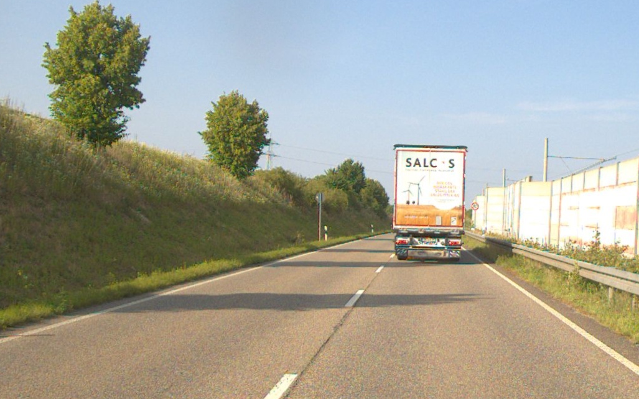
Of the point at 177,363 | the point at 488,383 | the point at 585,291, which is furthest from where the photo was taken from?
the point at 585,291

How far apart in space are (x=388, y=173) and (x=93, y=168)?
10.2 m

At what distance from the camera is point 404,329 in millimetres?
13992

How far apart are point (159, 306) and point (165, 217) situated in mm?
23792

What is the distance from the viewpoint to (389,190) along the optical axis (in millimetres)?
34853

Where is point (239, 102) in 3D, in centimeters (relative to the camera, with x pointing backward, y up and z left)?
(-7392, 670, 570)

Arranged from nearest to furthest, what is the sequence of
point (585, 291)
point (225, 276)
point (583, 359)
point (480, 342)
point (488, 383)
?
1. point (488, 383)
2. point (583, 359)
3. point (480, 342)
4. point (585, 291)
5. point (225, 276)

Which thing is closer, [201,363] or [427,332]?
[201,363]

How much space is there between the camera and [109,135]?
4256 centimetres

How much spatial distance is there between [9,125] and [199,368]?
24.5 m

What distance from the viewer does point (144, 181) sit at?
141 feet

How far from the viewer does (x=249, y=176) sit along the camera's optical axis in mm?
73389

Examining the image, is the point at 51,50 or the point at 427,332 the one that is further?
the point at 51,50

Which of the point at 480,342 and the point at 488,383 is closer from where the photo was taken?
the point at 488,383

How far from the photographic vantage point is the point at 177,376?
9.53 metres

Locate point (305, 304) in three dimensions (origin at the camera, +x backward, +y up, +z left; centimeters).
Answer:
(-1760, -174, 23)

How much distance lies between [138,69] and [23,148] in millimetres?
12109

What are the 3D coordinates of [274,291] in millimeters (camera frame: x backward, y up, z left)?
(-20683, -1781, 894)

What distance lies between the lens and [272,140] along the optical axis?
7549 centimetres

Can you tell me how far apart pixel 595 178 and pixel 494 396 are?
46410 mm

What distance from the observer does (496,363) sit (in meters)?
10.7

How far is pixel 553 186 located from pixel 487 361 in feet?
204

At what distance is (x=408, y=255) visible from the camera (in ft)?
114
